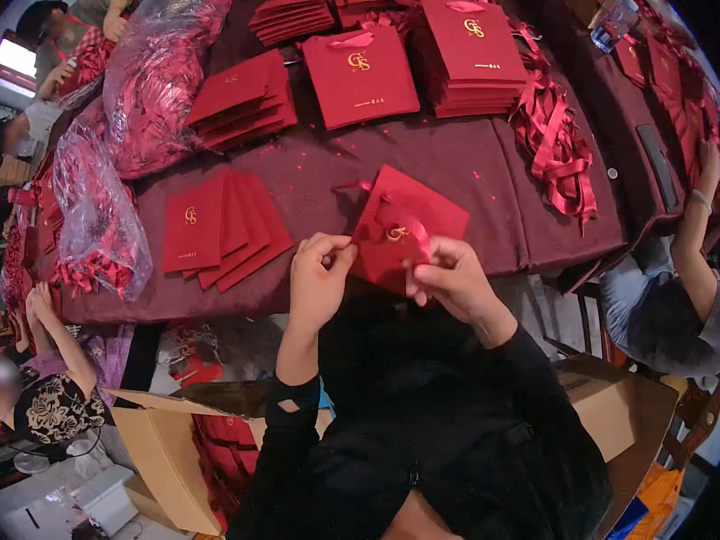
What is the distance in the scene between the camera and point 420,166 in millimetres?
368

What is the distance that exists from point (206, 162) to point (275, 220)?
187mm

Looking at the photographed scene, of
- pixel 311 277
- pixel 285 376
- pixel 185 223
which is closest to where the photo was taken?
pixel 311 277

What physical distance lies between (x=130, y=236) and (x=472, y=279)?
485mm

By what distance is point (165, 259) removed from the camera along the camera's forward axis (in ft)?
1.282

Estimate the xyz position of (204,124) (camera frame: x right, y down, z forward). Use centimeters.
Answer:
(-24.2, -23.4, 34.3)

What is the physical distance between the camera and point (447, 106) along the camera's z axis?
34.6cm

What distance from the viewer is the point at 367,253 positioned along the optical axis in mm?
332

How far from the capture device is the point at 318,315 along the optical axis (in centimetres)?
29.1

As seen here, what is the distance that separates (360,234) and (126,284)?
1.463ft

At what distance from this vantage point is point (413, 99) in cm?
34.4

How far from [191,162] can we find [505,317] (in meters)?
0.554

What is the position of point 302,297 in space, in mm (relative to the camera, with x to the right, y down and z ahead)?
(-59, 29, 285)

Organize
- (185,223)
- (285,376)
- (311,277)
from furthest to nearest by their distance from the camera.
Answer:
1. (185,223)
2. (285,376)
3. (311,277)

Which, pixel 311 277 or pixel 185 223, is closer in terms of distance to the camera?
pixel 311 277

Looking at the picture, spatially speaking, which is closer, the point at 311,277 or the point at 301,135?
the point at 311,277

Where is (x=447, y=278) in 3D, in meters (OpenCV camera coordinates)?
(0.084, 0.008, 0.257)

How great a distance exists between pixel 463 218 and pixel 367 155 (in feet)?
0.528

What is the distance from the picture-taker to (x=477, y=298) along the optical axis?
26.7 centimetres

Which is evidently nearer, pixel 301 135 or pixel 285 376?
pixel 285 376

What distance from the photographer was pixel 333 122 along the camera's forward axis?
0.356 metres

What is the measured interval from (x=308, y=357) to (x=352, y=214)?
0.648ft

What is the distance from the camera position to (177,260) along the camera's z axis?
38.3cm
